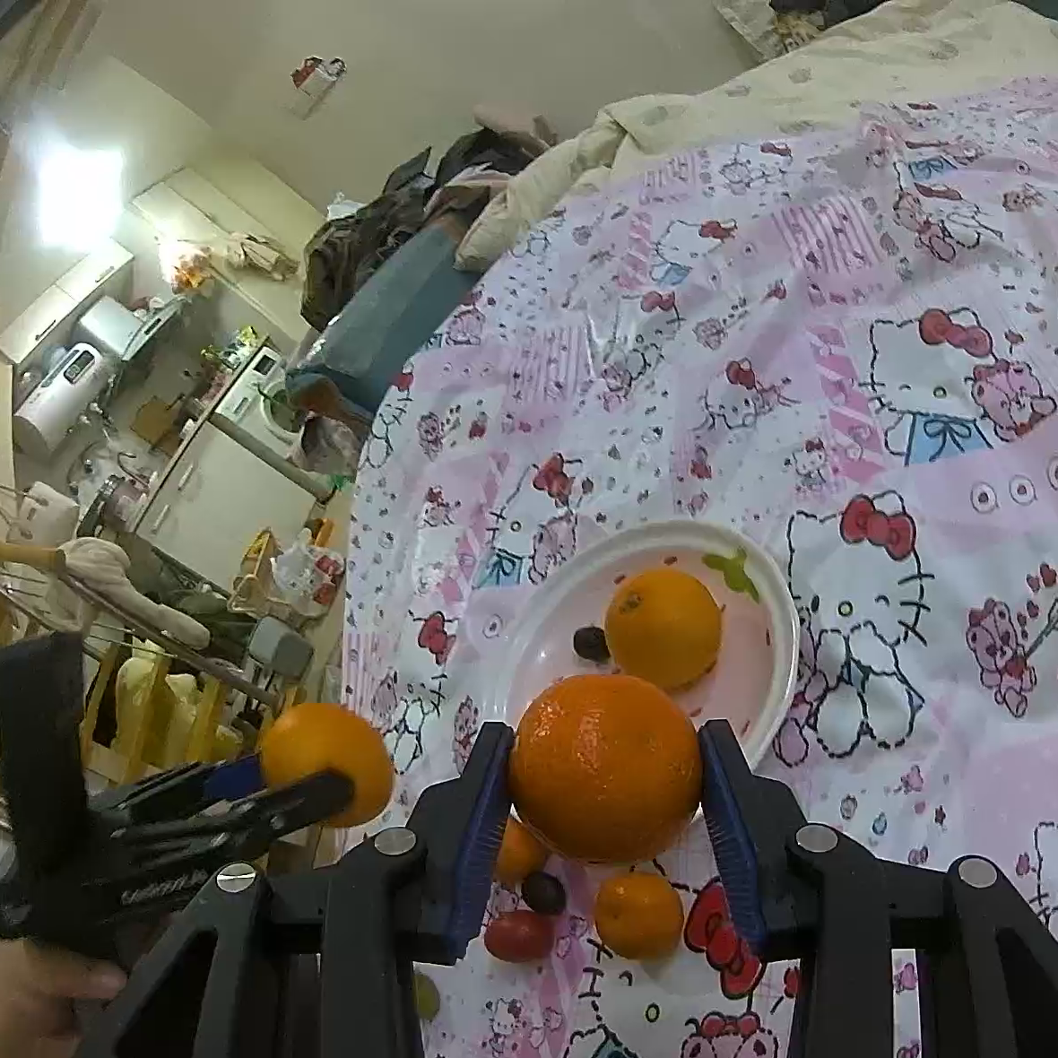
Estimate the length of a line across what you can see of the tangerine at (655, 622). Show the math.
Actual size ≈ 6.0 cm
Edges: (610, 603), (718, 648)
Size in pixels = sqrt((718 - 610)^2 + (648 - 603)^2) = 117 px
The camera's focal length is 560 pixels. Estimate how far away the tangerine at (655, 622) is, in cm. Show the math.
Distance from the camera = focal length * actual size / size in pixels = 560 * 6.0 / 117 = 28.7 cm
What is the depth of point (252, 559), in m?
1.90
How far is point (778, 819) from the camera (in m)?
0.08
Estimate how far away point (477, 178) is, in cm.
78.2
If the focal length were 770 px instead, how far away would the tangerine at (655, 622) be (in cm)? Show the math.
Distance from the camera = focal length * actual size / size in pixels = 770 * 6.0 / 117 = 39.5 cm
